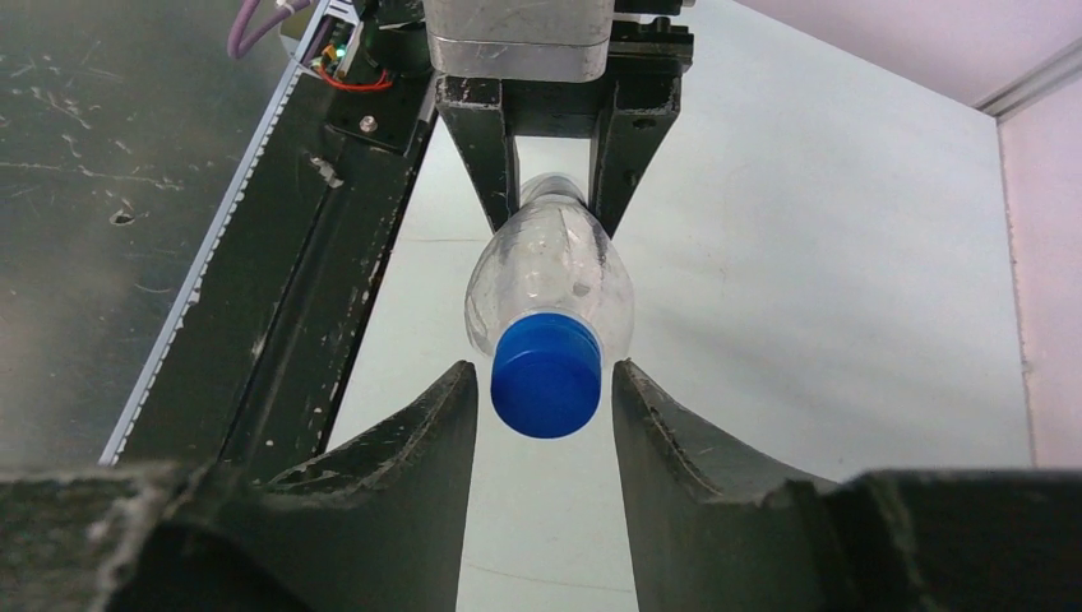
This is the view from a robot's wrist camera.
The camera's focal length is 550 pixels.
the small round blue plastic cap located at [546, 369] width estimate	3 cm
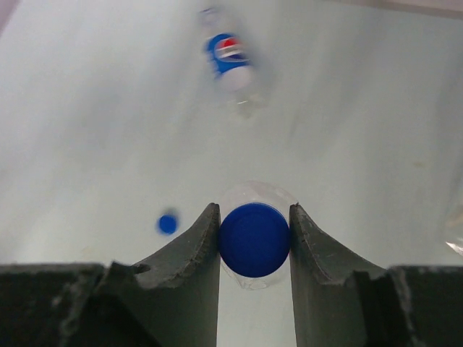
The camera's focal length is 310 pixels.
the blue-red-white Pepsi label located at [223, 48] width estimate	6 cm
